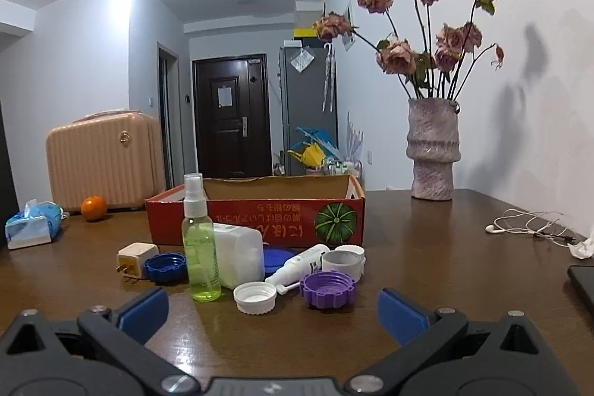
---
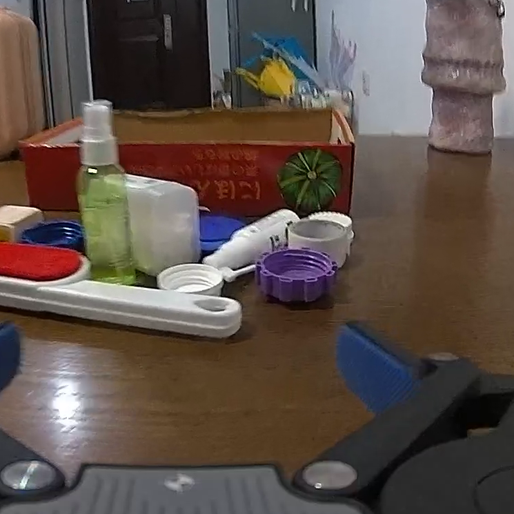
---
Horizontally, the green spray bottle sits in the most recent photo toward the left.
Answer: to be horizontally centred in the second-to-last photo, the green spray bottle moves right.
